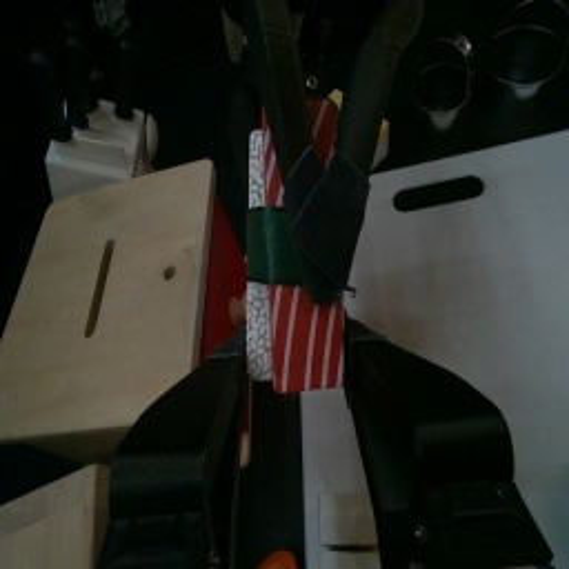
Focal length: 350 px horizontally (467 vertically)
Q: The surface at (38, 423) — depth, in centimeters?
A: About 20.0 centimeters
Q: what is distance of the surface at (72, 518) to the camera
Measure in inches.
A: About 6.1 inches
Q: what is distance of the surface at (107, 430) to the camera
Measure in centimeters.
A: About 19.2 centimeters
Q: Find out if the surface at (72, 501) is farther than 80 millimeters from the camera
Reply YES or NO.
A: YES
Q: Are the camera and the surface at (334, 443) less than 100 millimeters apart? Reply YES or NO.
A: NO
